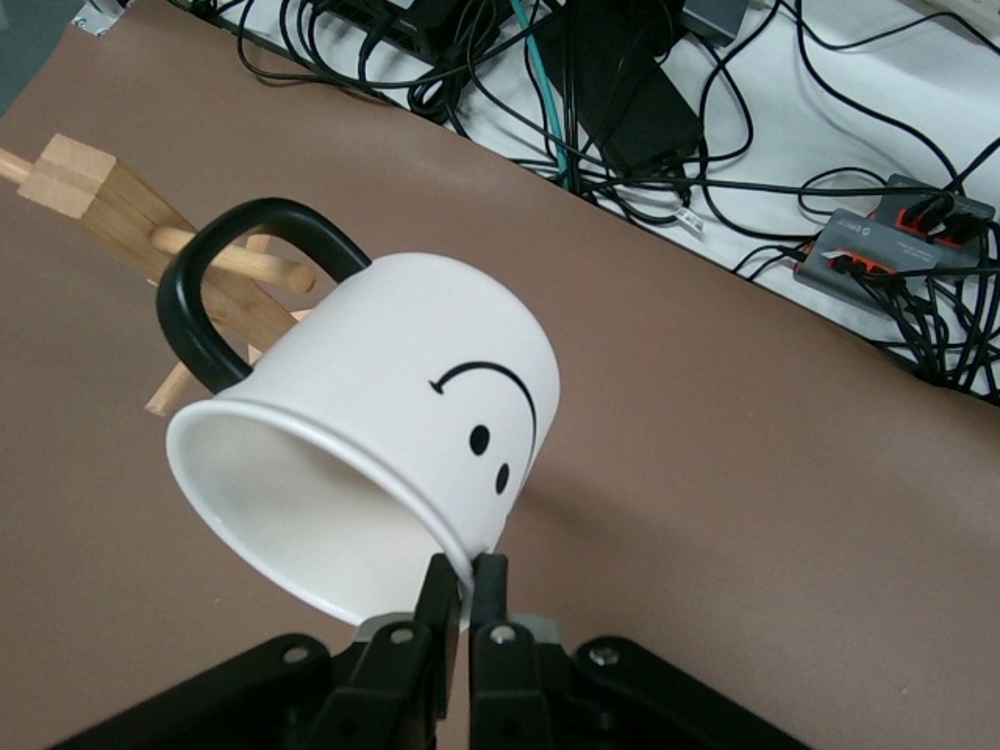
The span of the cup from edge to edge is 10.1 cm.
